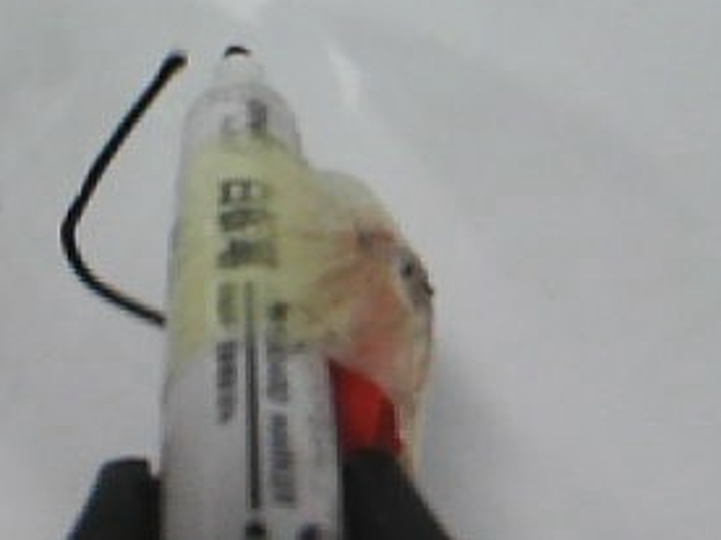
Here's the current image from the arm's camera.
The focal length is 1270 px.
- Estimate the camera's range to pixel x=615, y=48. Use inches. Format: JSON
- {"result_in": 7.7}
- Tell me how far it is between pixel x=615, y=48 and pixel x=24, y=207. Use inches. Format: JSON
- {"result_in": 4.8}
- Judging from the image, how far is pixel x=176, y=296 from pixel x=50, y=356 in inches? Format: JSON
- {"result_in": 5.2}
- dist pixel x=129, y=478 to pixel x=121, y=353 in inches? Format: JSON
- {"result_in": 5.4}
- Need depth of pixel x=481, y=528 from the camera. Use inches. Format: JSON
- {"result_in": 8.2}
